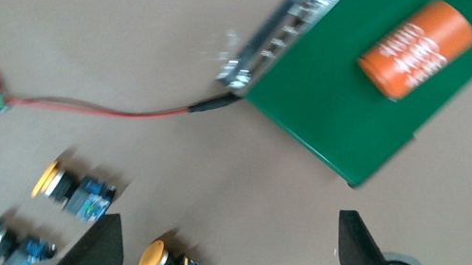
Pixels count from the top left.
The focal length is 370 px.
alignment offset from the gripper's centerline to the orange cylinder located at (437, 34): right by 15.5 cm / up by 8.8 cm
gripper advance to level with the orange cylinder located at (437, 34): 13.7 cm
